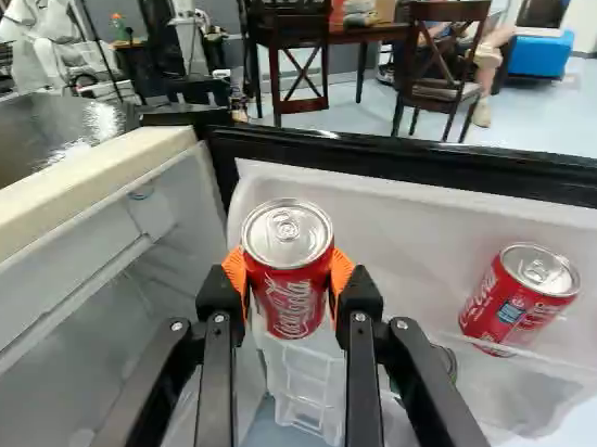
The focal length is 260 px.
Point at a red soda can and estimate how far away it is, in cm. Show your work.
Pixel: (288, 232)
Edge pixels: (246, 268), (329, 268)
Apparent span = 329 − 246 = 83 px
Real span ≈ 5.0 cm
Distance = focal length × real span ÷ apparent span = 260 × 5.0 ÷ 83 = 15.7 cm
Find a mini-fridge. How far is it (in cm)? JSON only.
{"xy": [414, 198], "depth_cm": 22.1}
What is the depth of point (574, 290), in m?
0.18
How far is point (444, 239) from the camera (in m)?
0.23
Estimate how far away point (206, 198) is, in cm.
31.8
